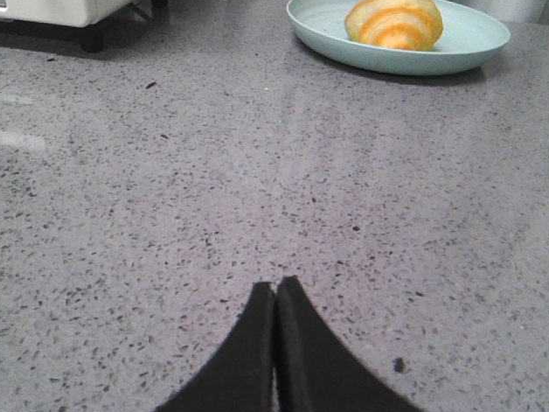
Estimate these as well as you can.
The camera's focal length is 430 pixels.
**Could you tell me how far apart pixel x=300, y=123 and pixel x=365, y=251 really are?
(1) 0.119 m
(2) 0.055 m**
(1)

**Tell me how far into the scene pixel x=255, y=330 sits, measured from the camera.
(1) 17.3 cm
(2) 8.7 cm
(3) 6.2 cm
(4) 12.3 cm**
(2)

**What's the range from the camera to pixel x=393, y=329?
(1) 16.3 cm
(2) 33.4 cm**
(1)

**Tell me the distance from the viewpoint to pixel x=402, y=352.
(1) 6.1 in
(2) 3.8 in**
(1)

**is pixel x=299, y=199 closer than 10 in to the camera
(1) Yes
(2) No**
(1)

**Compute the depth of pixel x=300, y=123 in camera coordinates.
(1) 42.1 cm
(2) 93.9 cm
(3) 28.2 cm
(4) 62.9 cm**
(3)

